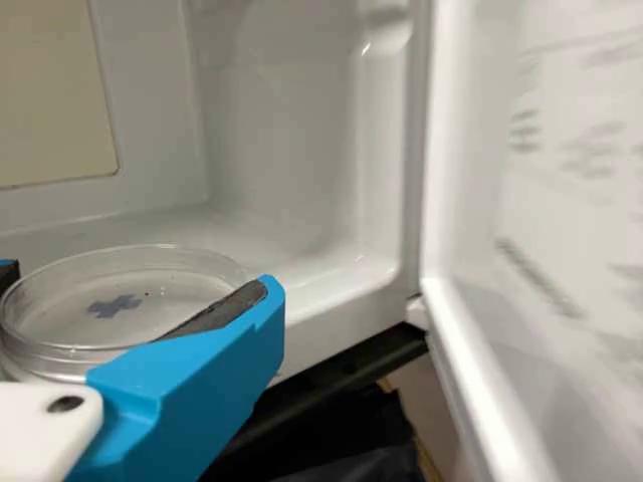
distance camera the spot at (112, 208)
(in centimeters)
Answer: 41.2 centimeters
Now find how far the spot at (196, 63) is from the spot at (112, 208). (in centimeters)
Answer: 15.1 centimeters
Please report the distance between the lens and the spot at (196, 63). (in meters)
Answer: 0.407 meters
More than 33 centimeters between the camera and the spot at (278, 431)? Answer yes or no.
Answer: No
